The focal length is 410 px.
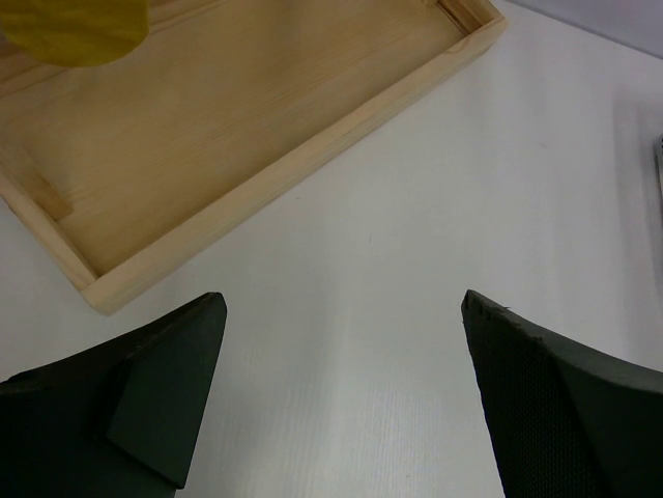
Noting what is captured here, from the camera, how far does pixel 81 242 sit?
34.3 cm

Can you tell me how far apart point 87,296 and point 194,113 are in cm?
21.0

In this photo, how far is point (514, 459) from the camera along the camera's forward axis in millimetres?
104

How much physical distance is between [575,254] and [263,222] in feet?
1.245

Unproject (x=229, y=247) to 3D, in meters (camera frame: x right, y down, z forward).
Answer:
(-0.102, -0.002, 0.383)

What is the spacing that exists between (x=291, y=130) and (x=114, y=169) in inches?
6.96

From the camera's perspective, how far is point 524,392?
98mm

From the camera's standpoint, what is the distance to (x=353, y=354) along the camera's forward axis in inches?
15.14

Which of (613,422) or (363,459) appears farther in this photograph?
(363,459)

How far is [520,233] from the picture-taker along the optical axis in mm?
481

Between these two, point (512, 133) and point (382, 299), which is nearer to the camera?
point (382, 299)

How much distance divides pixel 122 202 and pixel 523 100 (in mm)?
514

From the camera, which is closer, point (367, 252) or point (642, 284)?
point (367, 252)

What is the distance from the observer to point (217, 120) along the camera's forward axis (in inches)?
16.23

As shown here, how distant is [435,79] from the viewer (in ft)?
1.556

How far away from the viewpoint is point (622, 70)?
24.99 inches

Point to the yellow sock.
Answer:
(73, 26)

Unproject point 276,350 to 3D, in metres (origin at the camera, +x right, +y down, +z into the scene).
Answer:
(-0.055, 0.091, 0.366)
